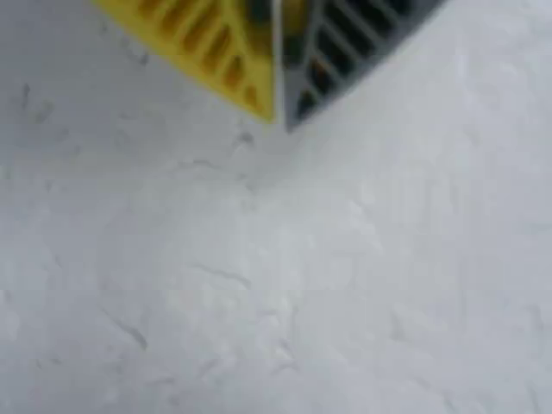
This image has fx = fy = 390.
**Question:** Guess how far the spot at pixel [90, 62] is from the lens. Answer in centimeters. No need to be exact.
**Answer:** Approx. 17 cm

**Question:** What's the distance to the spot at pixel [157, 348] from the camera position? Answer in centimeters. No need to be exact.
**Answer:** Approx. 15 cm

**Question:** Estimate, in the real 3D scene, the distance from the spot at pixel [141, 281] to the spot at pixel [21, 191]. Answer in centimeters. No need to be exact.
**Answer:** Approx. 6 cm

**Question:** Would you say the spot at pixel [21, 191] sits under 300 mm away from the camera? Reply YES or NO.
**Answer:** YES

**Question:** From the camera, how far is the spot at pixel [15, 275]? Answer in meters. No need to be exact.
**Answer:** Approx. 0.15 m

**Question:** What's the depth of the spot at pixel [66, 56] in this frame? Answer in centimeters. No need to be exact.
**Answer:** Approx. 17 cm

